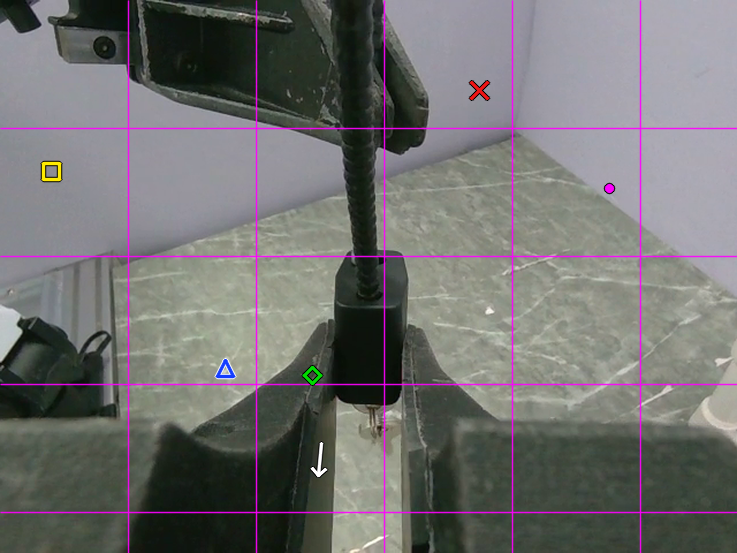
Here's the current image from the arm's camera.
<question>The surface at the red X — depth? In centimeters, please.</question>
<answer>About 82.1 cm</answer>
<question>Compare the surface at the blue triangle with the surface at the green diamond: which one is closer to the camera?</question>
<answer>The surface at the green diamond</answer>
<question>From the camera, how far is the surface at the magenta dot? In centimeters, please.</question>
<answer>About 72.6 cm</answer>
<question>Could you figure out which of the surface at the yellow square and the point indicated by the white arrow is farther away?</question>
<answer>The surface at the yellow square</answer>
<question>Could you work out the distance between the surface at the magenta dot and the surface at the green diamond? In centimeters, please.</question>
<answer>About 74.2 cm</answer>
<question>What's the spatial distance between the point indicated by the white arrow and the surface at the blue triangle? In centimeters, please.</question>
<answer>About 53.7 cm</answer>
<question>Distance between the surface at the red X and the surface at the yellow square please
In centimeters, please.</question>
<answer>About 64.0 cm</answer>
